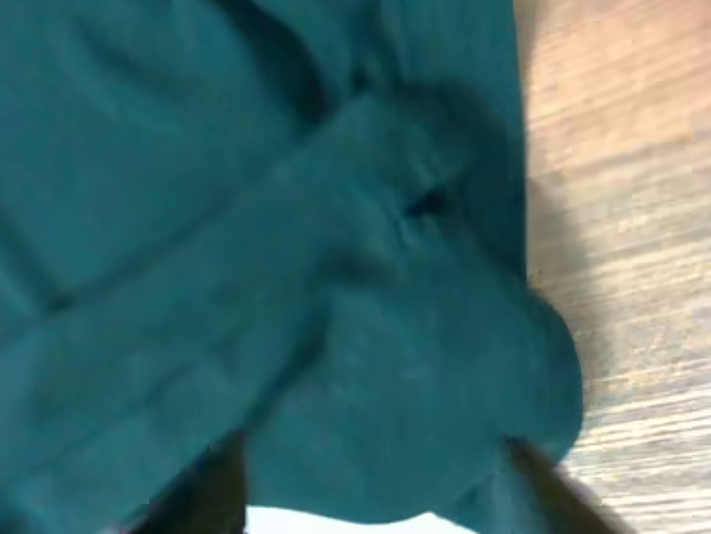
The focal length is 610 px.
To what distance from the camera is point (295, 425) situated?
22.8 centimetres

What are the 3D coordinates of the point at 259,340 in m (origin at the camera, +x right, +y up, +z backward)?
(-0.035, -0.027, -0.229)

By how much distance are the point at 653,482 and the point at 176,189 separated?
19.3cm

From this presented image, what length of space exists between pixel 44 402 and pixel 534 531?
0.815 ft

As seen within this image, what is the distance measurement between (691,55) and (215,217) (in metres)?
0.165

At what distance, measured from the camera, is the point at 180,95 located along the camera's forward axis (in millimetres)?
227

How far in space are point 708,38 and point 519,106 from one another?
0.181ft

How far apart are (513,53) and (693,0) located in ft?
0.168

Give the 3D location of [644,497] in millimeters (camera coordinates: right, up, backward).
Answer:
(91, -72, -191)

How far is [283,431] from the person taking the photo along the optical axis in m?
0.230

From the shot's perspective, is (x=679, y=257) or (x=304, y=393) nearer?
(x=679, y=257)

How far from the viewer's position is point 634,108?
0.571 ft

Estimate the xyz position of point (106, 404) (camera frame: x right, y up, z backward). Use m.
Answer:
(-0.102, -0.056, -0.259)

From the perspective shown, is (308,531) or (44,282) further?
(44,282)

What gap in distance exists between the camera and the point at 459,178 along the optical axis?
0.193 metres

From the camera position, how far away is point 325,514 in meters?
0.230

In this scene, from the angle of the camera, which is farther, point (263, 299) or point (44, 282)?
point (44, 282)

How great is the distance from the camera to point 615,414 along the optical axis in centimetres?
19.0

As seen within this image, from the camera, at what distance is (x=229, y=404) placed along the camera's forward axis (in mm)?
237

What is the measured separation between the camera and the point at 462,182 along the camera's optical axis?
0.635ft

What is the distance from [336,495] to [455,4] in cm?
17.3

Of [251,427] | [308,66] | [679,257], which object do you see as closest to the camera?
[679,257]

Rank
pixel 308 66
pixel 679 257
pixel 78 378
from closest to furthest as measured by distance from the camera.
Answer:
1. pixel 679 257
2. pixel 308 66
3. pixel 78 378
